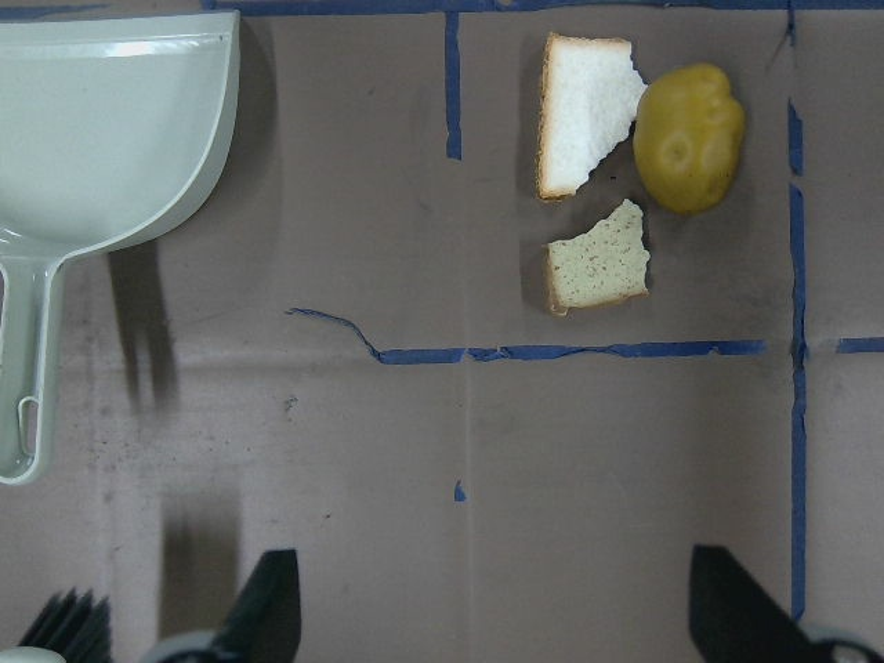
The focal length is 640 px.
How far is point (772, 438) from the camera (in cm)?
45.1
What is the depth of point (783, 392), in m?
0.450
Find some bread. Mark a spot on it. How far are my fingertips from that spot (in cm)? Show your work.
Where the fingertips would meet: at (492, 562), depth ≈ 16.0 cm
Bread: at (590, 86), depth ≈ 42.3 cm
Ahead = object depth - fingertip depth = 42.3 - 16.0 = 26.3 cm
Right of the fingertips ≈ 8.4 cm
Down from the fingertips ≈ -21.9 cm
Straight-line distance = √(ahead² + right² + down²) = √(26.3² + 8.4² + (-21.9)²) = 35.2 cm
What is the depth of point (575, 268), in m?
0.426
